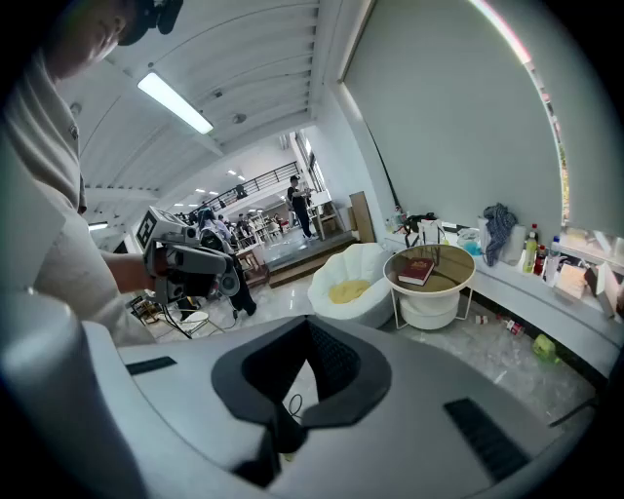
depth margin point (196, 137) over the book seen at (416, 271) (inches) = 35.3
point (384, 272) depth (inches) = 38.3
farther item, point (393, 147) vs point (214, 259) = point (393, 147)
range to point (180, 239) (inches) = 8.4
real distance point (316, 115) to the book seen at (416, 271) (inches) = 126.5
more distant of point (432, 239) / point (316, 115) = point (316, 115)
